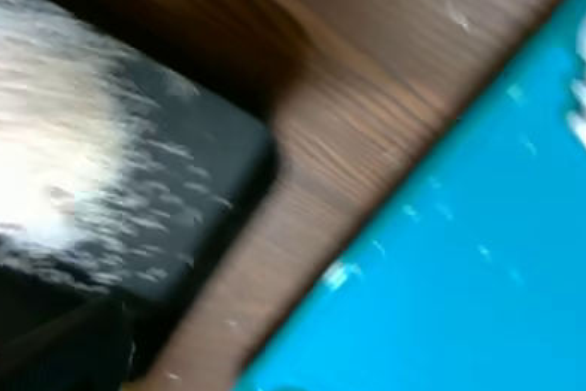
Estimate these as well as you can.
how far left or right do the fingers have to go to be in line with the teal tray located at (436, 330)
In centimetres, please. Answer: right: 4.7 cm
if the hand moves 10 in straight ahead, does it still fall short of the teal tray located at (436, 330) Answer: no
